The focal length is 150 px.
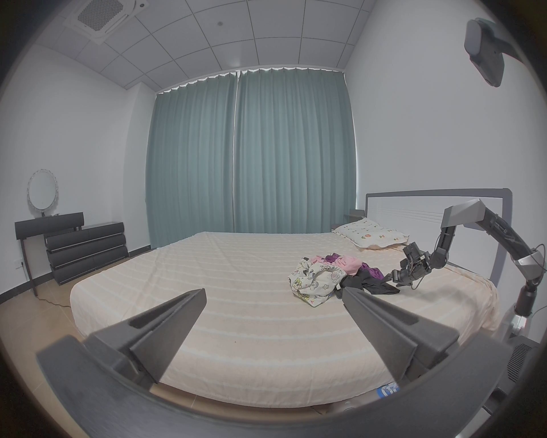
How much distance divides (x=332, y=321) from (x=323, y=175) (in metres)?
1.831

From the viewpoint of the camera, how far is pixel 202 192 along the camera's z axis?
2005mm

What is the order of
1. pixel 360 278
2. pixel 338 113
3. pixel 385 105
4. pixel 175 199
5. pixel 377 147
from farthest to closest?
pixel 175 199, pixel 338 113, pixel 377 147, pixel 385 105, pixel 360 278

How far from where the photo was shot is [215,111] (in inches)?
72.35

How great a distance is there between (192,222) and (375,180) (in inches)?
98.00

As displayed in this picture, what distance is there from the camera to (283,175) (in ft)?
6.286

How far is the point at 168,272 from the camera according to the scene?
654 mm

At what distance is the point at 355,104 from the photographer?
158.0 cm

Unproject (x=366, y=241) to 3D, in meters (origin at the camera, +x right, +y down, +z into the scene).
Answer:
(0.713, 0.171, 0.998)

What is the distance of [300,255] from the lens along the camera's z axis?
0.975 meters

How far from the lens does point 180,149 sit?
194.2 centimetres

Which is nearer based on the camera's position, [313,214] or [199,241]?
[199,241]

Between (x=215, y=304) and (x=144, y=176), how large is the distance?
107.30 inches

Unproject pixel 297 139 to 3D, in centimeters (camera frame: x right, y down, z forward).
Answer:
(33.6, -107.6, 184.0)

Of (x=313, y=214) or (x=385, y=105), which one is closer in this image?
(x=385, y=105)

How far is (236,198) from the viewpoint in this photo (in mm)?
1988

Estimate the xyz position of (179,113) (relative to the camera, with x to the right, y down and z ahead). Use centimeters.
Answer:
(-153.6, -172.5, 186.5)

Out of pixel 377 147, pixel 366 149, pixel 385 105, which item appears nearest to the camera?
pixel 385 105

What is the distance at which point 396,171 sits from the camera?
3.469 ft

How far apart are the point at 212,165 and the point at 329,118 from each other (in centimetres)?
180.2

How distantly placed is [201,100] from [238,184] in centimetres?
157.4

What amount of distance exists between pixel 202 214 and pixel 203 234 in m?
0.584
